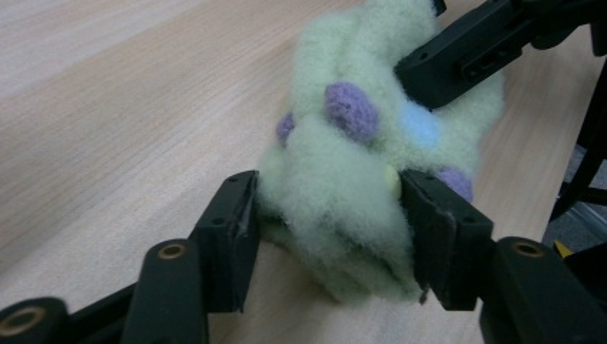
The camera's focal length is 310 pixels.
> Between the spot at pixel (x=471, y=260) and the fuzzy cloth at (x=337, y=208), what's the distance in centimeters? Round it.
3 cm
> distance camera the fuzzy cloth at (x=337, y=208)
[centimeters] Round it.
7 cm
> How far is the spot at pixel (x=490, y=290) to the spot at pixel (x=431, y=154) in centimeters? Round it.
4 cm
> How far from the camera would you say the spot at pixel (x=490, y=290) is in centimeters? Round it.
6 cm
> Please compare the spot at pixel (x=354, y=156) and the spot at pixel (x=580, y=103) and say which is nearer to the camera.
the spot at pixel (x=354, y=156)
